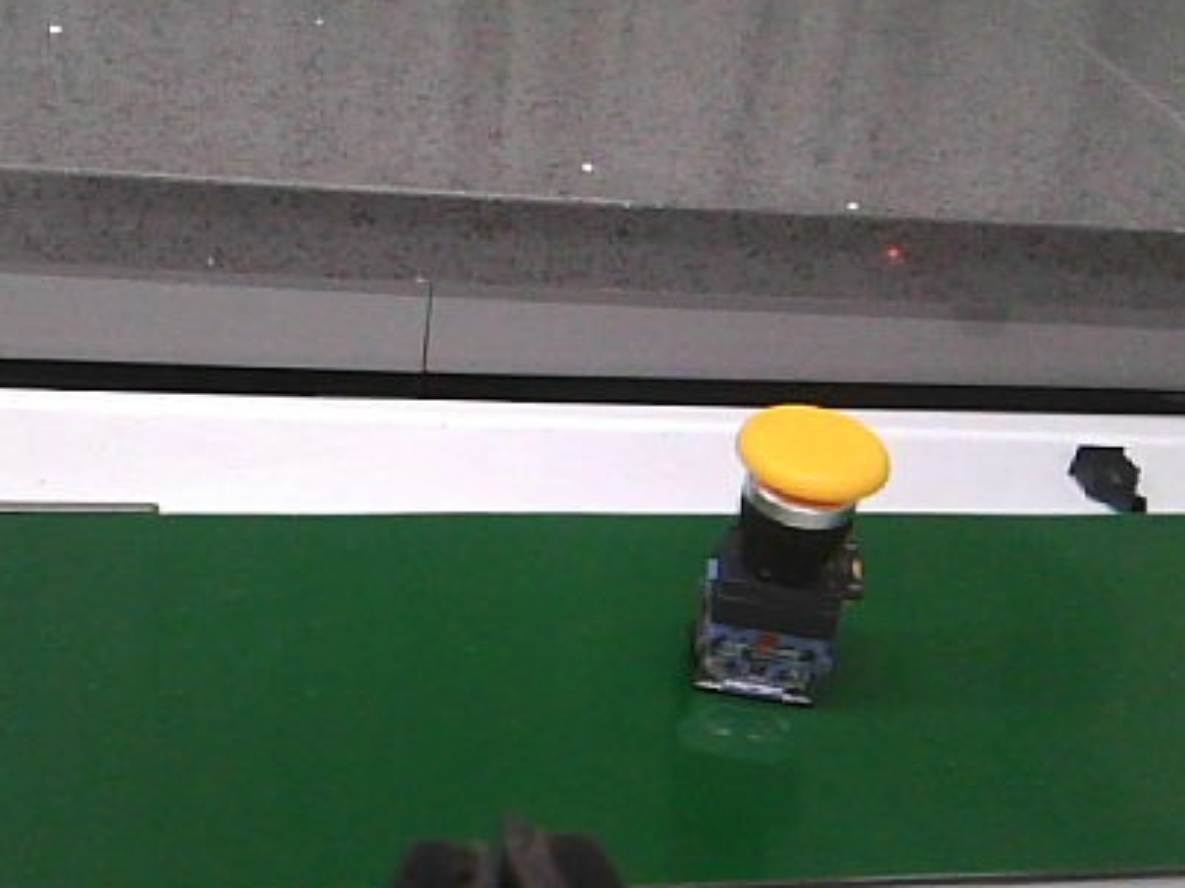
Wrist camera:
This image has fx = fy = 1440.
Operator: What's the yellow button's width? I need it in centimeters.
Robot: 3.5 centimeters
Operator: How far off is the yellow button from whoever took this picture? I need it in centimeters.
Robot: 35.5 centimeters
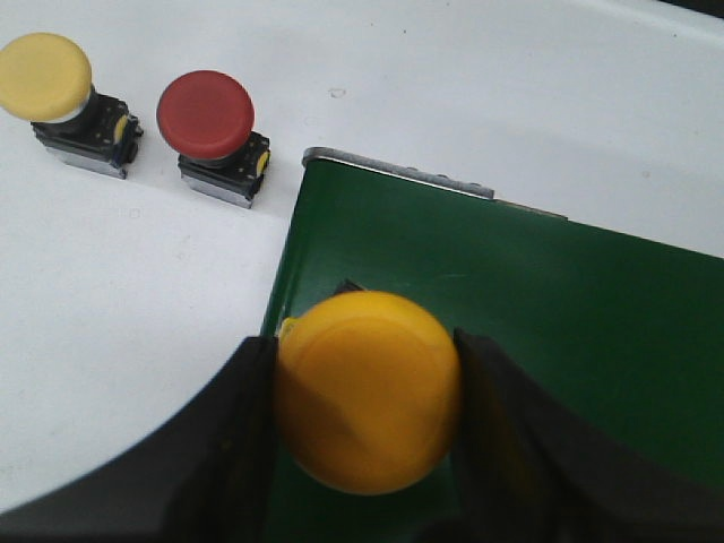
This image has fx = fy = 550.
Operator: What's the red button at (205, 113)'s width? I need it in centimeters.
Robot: 3.7 centimeters
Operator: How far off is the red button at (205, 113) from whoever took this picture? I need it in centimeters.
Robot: 22.3 centimeters
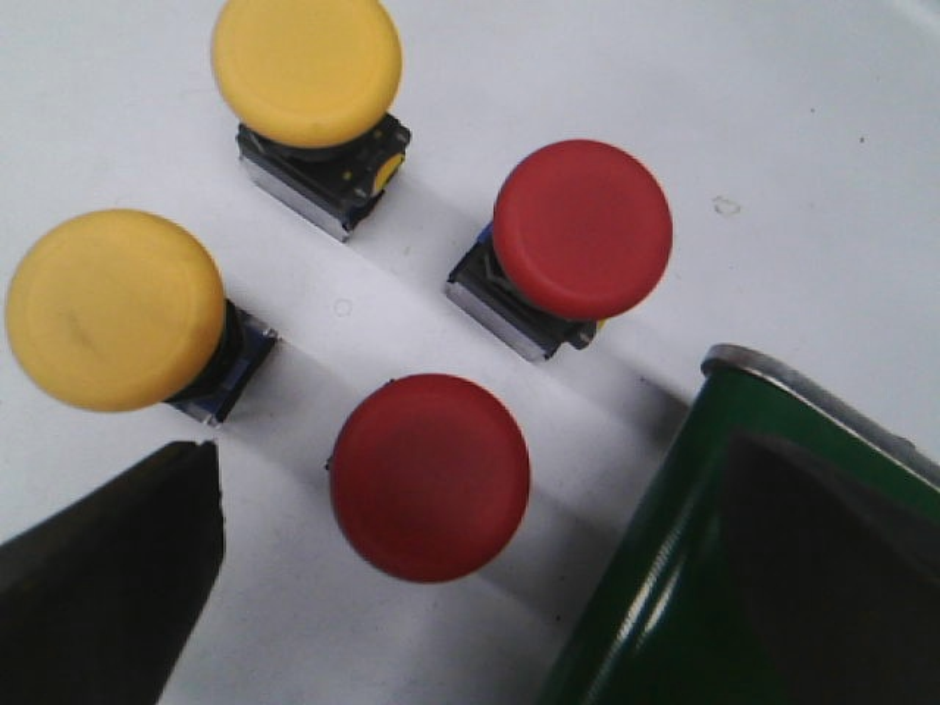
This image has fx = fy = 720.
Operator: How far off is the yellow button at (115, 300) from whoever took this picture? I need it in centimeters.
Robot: 13.3 centimeters
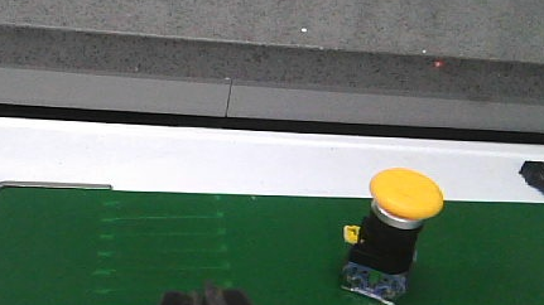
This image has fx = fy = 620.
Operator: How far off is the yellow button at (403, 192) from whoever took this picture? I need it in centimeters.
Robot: 33.9 centimeters
